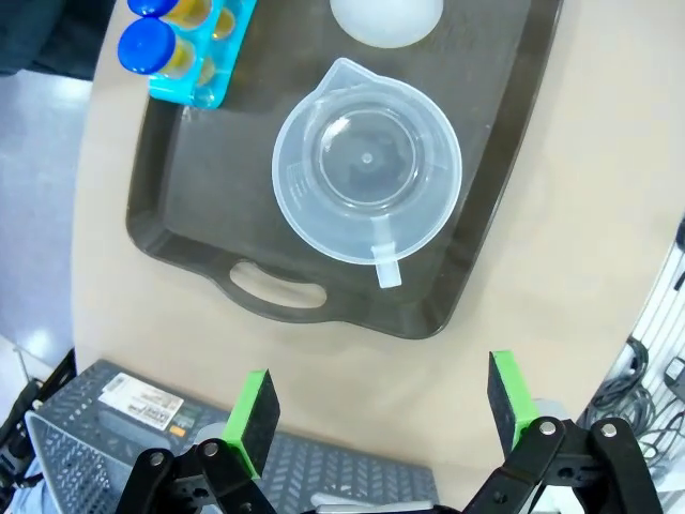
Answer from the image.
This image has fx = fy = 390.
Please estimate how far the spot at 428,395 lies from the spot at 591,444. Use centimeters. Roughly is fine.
It comes to 30 cm.
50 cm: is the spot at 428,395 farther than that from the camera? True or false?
false
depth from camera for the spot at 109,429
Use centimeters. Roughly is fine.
I'd say 30 cm.
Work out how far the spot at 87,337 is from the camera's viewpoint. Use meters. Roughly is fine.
0.38 m from the camera.
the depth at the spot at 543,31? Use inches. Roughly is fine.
Estimated at 9 in.
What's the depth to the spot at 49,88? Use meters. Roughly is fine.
Looks like 1.13 m.
